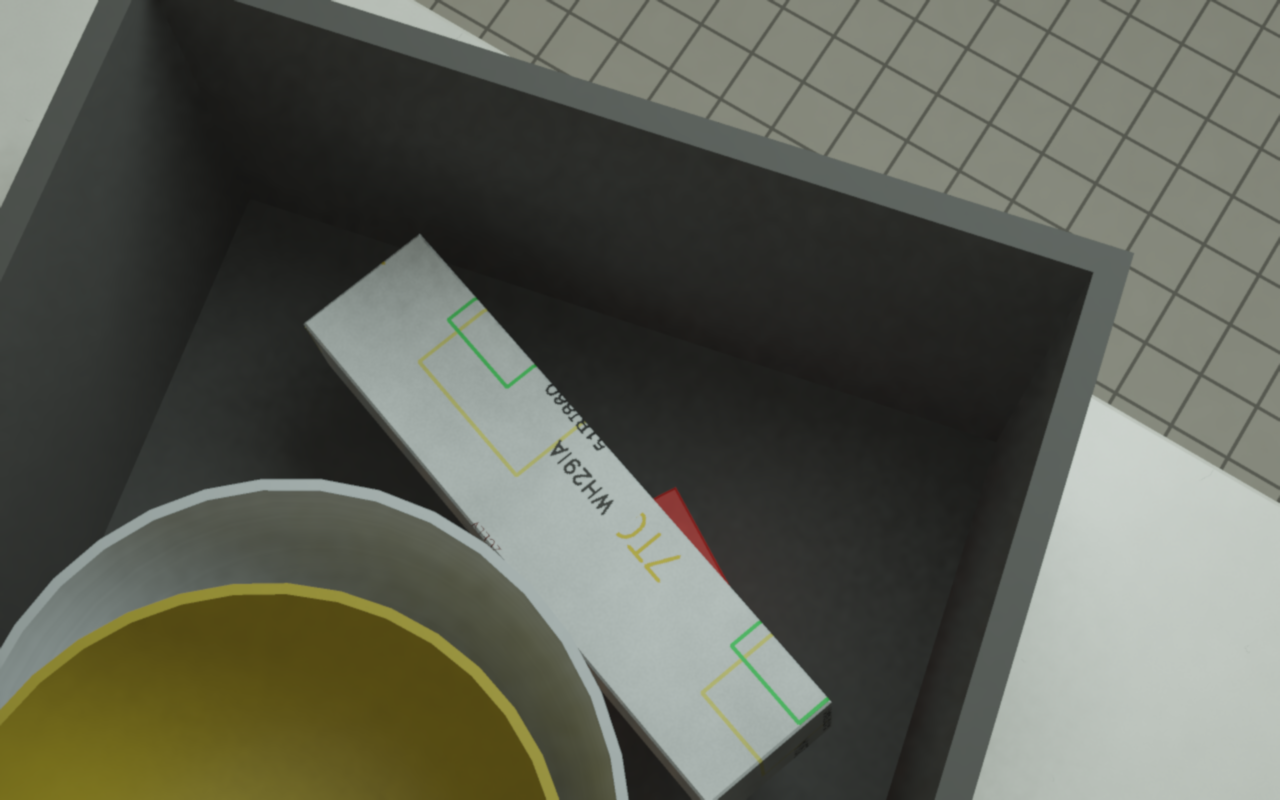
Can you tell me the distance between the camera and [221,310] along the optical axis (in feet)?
2.451

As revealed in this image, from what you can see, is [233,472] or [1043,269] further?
[233,472]

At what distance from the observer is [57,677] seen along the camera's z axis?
0.549 metres

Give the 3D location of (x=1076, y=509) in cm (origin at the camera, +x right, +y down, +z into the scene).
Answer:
(15.2, 3.8, 72.7)

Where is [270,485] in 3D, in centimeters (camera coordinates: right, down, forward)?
(-10.1, 2.3, 56.9)

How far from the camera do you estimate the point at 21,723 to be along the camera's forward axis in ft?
1.799

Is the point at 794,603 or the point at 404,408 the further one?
the point at 794,603

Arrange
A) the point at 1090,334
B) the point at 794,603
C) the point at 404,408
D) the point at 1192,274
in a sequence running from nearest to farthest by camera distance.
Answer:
the point at 1090,334 < the point at 404,408 < the point at 794,603 < the point at 1192,274

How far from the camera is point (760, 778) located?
0.628 meters

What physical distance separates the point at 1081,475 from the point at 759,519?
0.114 metres

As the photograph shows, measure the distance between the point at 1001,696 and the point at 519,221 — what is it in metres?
0.241

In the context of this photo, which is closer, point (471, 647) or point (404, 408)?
point (471, 647)

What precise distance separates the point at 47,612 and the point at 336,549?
81mm

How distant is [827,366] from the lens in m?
0.717

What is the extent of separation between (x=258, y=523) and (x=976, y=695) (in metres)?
0.203

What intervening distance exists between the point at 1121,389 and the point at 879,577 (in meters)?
0.926

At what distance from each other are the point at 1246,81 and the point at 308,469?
115.2cm

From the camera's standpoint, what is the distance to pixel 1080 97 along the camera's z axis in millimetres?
1668

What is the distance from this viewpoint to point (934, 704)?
0.627 metres

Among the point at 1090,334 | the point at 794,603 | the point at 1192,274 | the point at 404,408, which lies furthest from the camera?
the point at 1192,274

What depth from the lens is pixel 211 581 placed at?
0.598m

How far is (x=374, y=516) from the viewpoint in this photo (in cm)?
57.2

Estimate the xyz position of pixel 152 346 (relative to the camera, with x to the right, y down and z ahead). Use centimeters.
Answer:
(-16.5, -1.8, 70.9)
